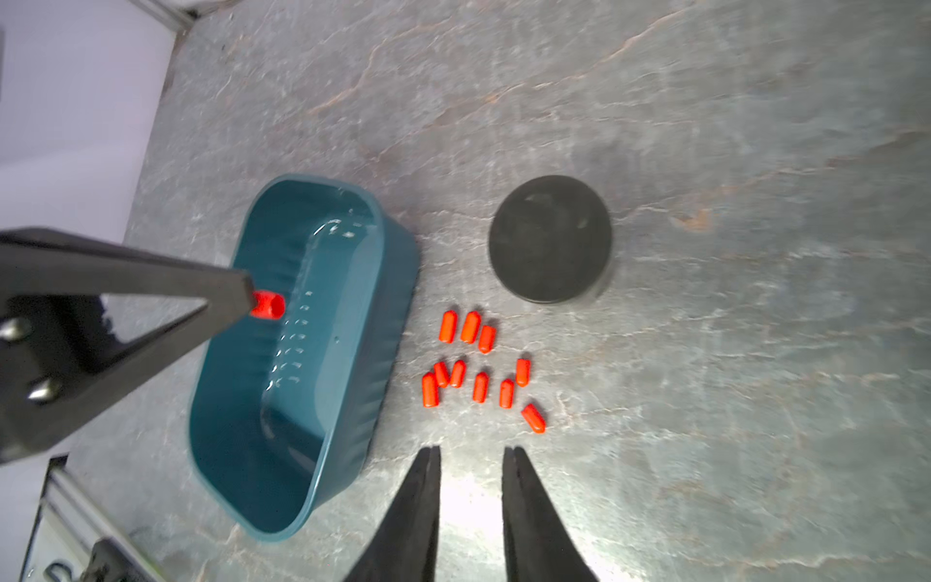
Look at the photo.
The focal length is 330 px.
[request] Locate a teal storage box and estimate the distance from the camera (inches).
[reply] (302, 352), 12.7 inches
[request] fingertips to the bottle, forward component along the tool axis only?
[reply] can't see any bottle
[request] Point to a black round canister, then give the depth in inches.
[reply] (550, 239), 7.0 inches
